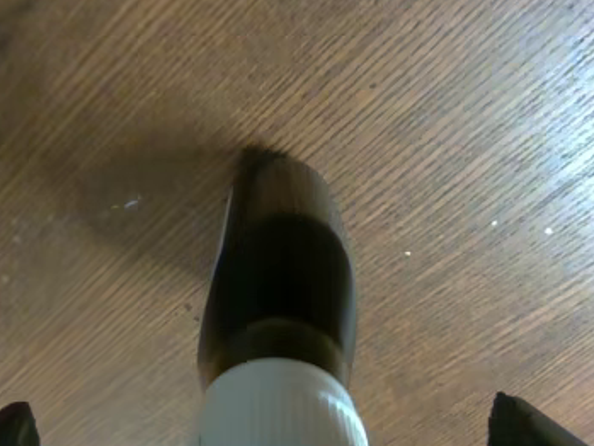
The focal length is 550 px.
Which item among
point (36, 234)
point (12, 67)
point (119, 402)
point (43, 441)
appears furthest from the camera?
point (119, 402)

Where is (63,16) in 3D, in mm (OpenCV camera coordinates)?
(-68, -60, 154)

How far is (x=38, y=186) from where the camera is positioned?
0.569ft

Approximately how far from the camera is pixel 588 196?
183 mm

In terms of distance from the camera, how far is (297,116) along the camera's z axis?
0.555 ft

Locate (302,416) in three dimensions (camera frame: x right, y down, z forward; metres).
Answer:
(0.001, 0.029, 0.084)

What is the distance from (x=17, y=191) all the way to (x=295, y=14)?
104 mm

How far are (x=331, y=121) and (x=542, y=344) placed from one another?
0.366 ft

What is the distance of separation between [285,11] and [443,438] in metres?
0.168

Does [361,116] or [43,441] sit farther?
[361,116]

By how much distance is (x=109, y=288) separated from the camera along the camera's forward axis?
7.42 inches

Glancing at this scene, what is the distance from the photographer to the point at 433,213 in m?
0.183

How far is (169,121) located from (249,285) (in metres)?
0.075

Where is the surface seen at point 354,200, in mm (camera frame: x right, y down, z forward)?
(18, -7, 180)

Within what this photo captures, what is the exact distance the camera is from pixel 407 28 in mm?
161

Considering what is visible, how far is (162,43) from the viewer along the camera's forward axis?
0.521 feet

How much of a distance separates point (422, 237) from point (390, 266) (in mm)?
14

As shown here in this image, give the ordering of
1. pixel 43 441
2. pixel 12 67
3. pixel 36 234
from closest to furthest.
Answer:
pixel 43 441, pixel 12 67, pixel 36 234

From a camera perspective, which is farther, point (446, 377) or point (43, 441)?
point (446, 377)

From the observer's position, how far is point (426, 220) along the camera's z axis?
18.4cm

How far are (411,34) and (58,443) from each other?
0.200 m

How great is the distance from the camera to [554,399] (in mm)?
214

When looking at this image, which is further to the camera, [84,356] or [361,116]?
[84,356]
